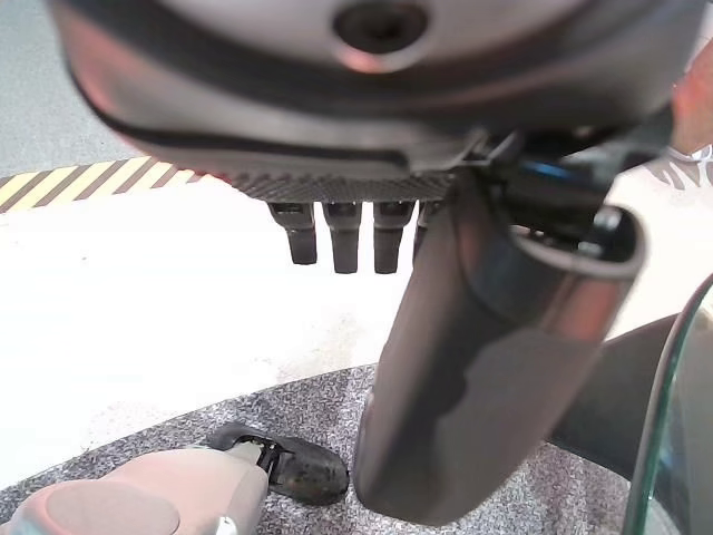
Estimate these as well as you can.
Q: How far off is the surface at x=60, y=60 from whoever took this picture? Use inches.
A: 26.9 in.
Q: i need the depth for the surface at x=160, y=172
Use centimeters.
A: 63.7 cm.
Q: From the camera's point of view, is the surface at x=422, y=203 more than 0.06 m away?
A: Yes.
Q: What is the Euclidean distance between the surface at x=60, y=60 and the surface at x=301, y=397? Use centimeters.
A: 85.0 cm.
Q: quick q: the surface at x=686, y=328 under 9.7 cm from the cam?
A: No.
